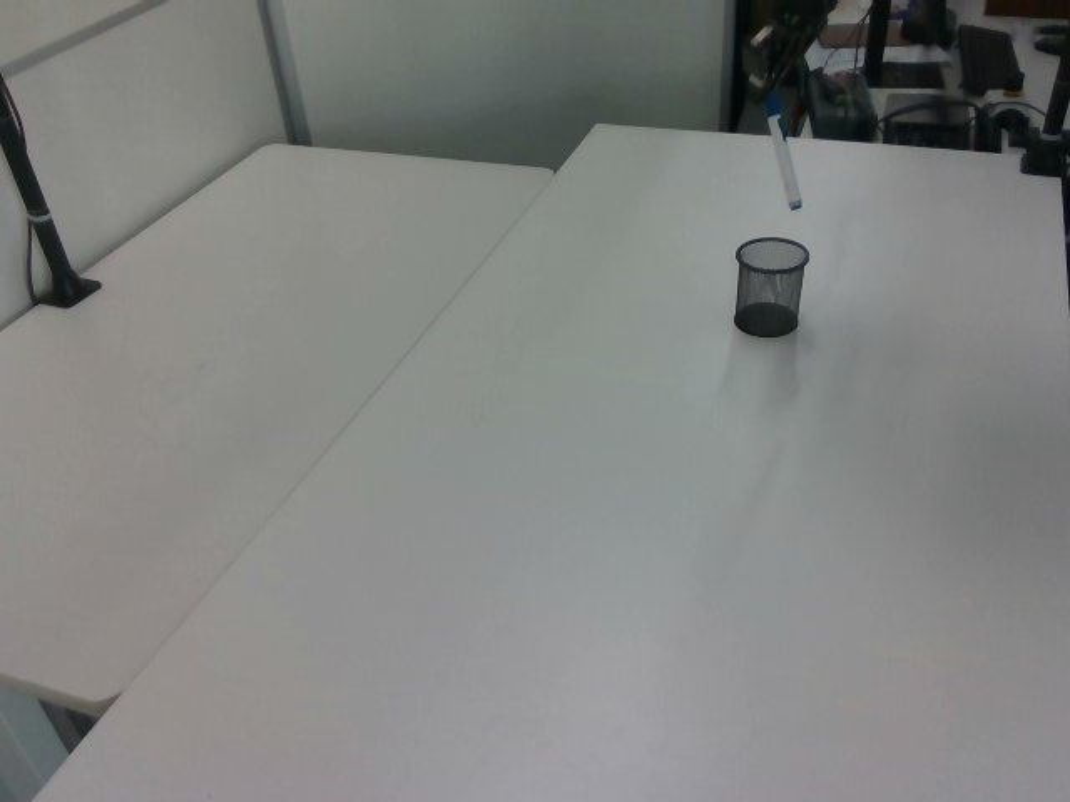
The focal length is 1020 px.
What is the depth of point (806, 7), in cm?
107.1
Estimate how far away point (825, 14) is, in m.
1.083
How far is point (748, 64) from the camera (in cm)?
114.2
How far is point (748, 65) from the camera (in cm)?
114.5
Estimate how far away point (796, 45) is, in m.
1.143
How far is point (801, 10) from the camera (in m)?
1.075
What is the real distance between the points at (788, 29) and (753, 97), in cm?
9.5
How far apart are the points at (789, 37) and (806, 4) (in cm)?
4.9
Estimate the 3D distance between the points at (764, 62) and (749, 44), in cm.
3.2
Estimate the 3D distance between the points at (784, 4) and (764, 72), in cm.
8.2
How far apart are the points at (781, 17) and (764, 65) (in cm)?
5.6
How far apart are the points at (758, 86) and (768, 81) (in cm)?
1.3
